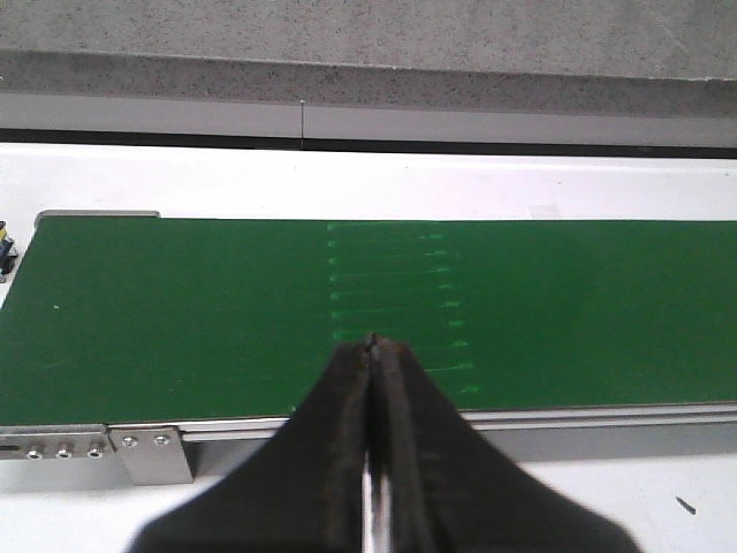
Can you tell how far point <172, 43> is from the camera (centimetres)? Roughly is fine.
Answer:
49 centimetres.
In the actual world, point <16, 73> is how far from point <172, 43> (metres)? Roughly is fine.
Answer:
0.13 metres.
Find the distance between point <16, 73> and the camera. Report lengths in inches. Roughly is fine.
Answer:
19 inches.
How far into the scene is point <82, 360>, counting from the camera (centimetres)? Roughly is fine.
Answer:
31 centimetres.
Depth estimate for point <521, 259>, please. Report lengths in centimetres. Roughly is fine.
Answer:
39 centimetres.
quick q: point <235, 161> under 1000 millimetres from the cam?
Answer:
Yes.
